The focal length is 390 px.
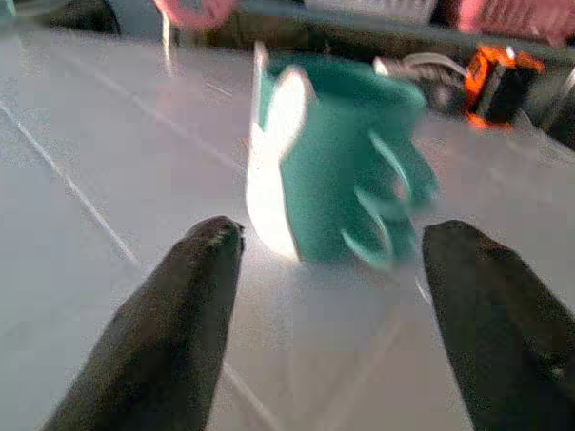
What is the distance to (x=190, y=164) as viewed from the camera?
0.289m

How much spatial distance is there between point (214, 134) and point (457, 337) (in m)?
0.293

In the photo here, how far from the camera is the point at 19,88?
36.4 cm

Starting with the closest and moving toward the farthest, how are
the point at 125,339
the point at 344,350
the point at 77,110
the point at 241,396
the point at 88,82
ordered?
1. the point at 125,339
2. the point at 241,396
3. the point at 344,350
4. the point at 77,110
5. the point at 88,82

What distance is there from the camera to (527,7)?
0.622 meters

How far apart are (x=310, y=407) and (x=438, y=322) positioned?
0.257 ft

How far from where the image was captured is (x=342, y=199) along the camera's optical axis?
0.599ft

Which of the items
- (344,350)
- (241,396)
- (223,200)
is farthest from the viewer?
(223,200)

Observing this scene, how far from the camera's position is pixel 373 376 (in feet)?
0.537

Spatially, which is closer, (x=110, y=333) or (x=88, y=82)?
(x=110, y=333)

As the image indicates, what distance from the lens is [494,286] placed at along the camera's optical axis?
2.79 inches

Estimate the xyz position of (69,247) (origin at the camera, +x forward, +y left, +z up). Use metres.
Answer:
(0.197, 0.112, -0.016)

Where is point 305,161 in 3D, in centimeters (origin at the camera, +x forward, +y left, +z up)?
(17.7, -0.8, 2.5)

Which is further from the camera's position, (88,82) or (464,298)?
(88,82)

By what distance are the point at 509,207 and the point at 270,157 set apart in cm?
22.9

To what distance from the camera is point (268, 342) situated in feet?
0.555

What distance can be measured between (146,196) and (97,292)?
0.083 metres

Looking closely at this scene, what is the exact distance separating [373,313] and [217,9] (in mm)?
529

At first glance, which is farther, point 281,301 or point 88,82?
point 88,82

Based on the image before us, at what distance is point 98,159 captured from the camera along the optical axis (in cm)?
27.4

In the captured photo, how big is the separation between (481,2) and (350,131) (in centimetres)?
61.7

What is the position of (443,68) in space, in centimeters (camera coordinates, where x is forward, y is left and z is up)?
(61.1, -25.1, 23.7)

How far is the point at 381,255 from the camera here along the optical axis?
0.174 metres
